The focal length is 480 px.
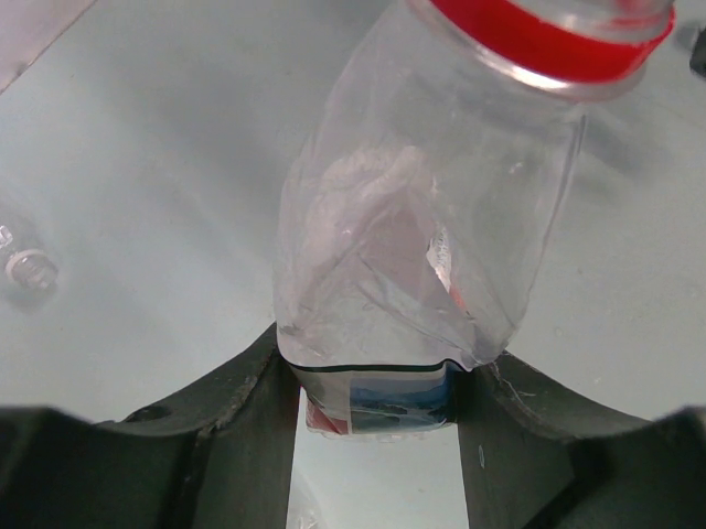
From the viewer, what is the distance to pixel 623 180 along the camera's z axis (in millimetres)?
317

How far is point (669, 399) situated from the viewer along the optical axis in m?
0.275

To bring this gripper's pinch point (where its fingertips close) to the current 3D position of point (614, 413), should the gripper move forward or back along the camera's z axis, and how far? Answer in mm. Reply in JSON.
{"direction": "back", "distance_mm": 79}

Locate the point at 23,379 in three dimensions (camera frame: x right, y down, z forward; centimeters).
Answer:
(-26.9, 9.5, 40.8)

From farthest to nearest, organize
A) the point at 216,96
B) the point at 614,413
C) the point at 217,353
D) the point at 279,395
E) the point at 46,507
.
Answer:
the point at 216,96
the point at 217,353
the point at 279,395
the point at 614,413
the point at 46,507

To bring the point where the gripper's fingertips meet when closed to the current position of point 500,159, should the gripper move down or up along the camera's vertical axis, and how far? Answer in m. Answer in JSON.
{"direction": "up", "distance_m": 0.091}

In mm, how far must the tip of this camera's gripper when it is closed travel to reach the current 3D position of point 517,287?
197

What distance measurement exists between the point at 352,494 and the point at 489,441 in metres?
0.249

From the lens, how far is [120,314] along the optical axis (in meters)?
0.399

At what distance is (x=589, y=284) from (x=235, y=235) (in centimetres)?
26.8

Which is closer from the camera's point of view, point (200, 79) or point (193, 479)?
point (193, 479)

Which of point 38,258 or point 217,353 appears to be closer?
point 217,353

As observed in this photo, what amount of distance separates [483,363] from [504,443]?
0.024m

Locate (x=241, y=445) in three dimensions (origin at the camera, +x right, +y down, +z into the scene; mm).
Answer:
(-18, 30, 80)

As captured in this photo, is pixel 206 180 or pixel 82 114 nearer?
pixel 206 180

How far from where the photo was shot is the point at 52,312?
0.419m

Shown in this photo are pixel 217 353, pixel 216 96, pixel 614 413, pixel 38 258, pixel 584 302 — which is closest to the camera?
pixel 614 413

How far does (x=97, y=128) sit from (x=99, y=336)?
20.2cm

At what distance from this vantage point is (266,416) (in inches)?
3.74

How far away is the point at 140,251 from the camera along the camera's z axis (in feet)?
1.349

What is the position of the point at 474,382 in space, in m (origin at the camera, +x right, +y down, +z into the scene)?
(0.028, 0.027, 0.106)

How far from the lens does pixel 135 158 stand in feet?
1.450

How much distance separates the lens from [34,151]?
479 mm

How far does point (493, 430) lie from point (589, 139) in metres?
0.307

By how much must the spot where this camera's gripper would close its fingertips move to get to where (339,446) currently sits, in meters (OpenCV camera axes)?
(-0.018, 0.106, 0.174)

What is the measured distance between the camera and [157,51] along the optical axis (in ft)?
1.552

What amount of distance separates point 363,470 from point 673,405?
199 millimetres
